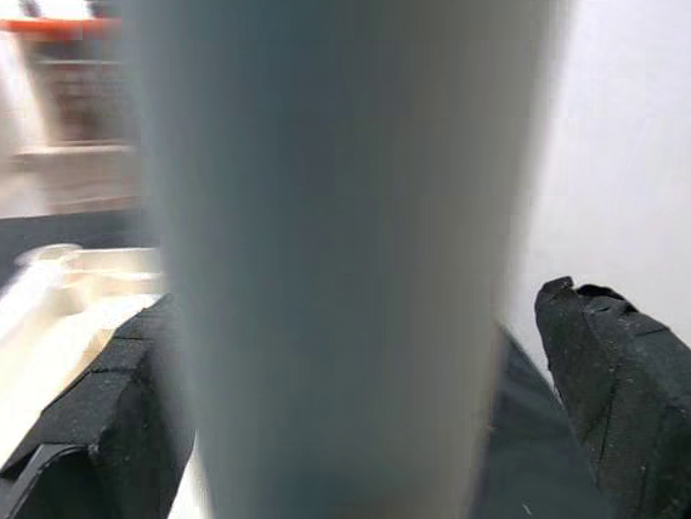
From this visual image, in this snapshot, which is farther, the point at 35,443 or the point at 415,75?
the point at 35,443

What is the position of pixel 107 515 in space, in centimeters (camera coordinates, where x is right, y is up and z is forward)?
(-3.0, -3.2, 6.2)

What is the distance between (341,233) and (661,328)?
0.062 m

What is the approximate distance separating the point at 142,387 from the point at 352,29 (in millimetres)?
55

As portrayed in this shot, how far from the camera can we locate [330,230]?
44 millimetres

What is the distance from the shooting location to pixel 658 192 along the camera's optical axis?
334mm

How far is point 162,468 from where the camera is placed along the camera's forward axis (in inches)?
2.79

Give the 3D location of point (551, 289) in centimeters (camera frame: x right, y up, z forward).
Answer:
(4.1, -0.6, 9.8)

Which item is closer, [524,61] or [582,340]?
[524,61]

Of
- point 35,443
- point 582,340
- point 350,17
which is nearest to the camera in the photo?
point 350,17

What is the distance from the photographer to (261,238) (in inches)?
1.81

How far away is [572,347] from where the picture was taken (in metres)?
0.086

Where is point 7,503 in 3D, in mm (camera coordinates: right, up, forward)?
(-37, -26, 53)

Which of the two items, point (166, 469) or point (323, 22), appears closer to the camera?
point (323, 22)

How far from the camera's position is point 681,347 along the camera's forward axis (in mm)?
74

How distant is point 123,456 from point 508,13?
0.066 m

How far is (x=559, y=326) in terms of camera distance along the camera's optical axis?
9.0 cm

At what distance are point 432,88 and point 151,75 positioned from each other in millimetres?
26

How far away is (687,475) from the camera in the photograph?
0.062 m

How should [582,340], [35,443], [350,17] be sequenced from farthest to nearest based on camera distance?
1. [582,340]
2. [35,443]
3. [350,17]

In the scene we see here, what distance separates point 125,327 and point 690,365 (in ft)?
0.279

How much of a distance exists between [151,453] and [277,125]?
0.052 meters

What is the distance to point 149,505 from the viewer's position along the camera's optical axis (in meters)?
0.068
